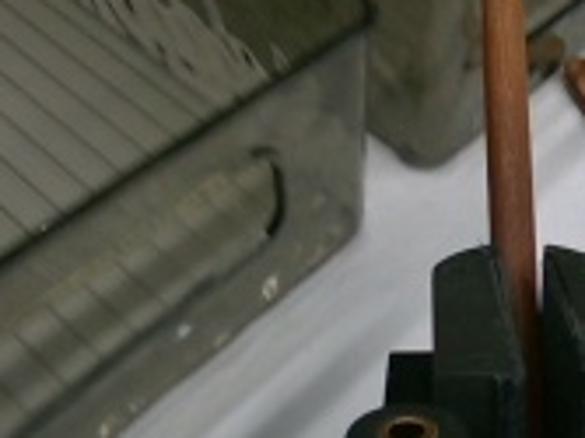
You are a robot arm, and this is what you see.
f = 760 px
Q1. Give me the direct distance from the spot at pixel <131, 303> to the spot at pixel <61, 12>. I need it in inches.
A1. Approx. 4.9 inches.

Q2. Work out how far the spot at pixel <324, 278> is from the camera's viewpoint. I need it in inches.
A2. Approx. 8.6 inches.

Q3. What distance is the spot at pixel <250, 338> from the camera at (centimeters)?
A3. Approx. 20.8 centimeters.

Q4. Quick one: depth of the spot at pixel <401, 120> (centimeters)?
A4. Approx. 23.0 centimeters.

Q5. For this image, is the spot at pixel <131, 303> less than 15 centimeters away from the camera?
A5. No.

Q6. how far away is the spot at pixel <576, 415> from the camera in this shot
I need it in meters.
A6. Approx. 0.076 meters.

